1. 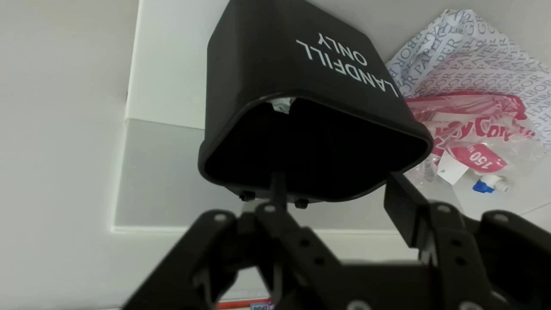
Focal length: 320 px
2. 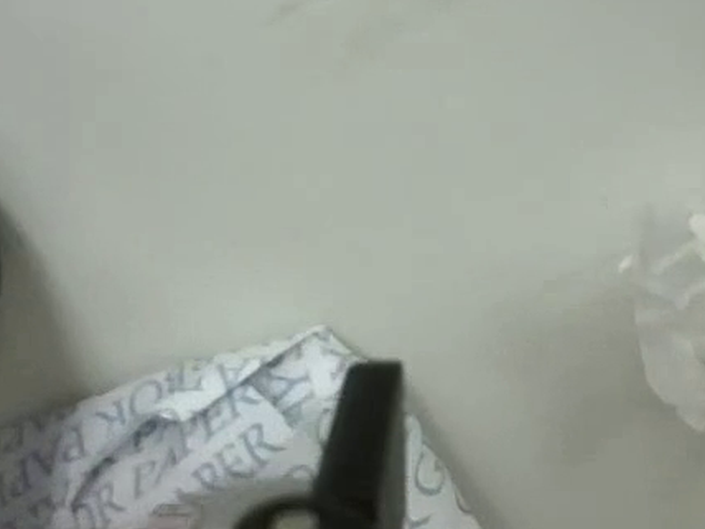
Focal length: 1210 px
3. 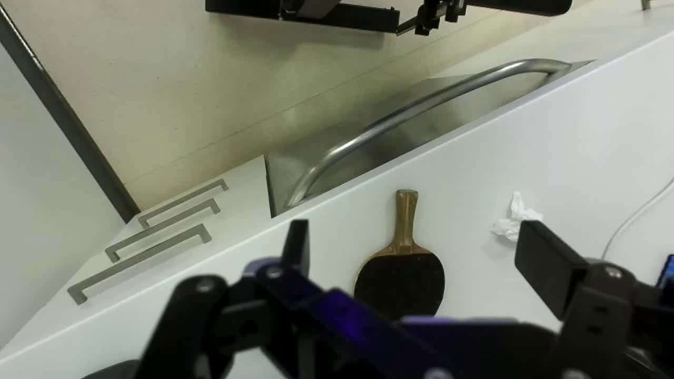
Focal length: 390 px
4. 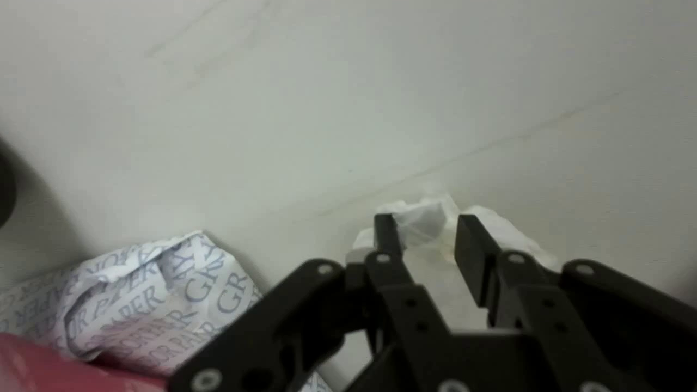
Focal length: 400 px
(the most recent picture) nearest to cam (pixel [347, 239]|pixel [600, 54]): pixel [600, 54]
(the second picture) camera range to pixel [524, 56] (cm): 30.7
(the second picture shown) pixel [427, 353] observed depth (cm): 36.9
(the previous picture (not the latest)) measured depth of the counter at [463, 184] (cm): 54.8
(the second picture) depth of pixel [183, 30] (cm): 32.0
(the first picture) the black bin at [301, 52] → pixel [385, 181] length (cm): 16.0
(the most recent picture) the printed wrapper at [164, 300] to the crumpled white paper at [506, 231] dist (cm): 16.5
